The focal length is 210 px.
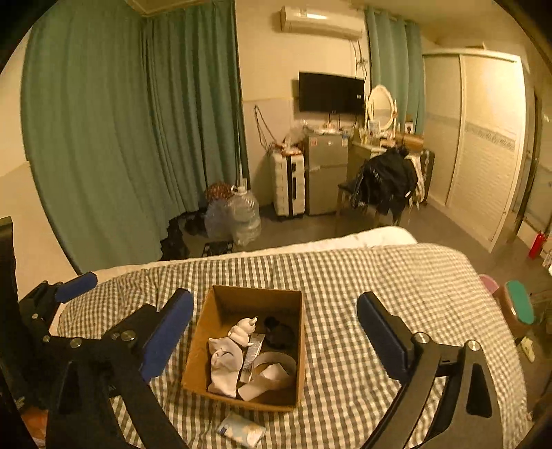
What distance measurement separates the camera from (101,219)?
36.44 inches

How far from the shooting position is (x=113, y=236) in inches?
41.26

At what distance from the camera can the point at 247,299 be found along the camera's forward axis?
41.9 centimetres

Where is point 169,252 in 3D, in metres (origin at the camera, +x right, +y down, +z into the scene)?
(-0.912, 0.178, 1.676)

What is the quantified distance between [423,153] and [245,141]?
201.4 centimetres

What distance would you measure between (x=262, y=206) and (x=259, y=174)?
35.1 centimetres

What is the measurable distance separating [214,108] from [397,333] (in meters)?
2.333

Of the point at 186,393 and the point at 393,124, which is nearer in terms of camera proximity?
the point at 186,393

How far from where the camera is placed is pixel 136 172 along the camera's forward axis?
55.23 inches

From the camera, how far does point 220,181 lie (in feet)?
7.581

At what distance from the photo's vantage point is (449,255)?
0.573m

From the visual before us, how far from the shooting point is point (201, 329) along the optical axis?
0.350 metres

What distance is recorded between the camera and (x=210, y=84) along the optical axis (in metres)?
1.715

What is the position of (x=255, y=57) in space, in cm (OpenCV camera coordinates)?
(-19.8, -173.5, 157.8)

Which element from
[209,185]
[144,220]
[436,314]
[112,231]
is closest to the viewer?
[436,314]

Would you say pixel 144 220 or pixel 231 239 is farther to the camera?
pixel 231 239

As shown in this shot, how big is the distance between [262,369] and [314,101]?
2.222m

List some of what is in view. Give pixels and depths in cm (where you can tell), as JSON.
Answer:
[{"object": "small pale packet", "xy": [241, 429]}, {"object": "checked bedspread", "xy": [396, 276], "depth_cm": 52.6}, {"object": "flat wrapper", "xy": [253, 350], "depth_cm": 38.4}]
